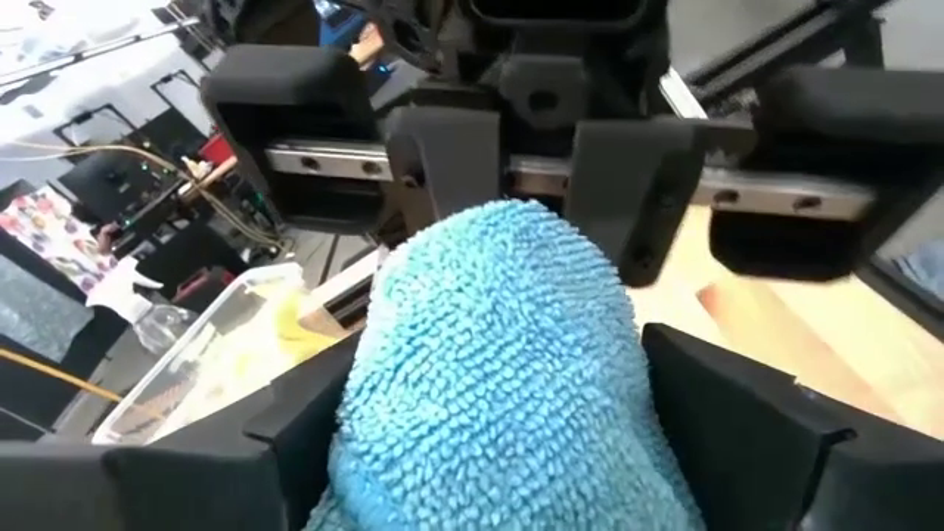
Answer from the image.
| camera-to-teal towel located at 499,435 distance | 7cm |
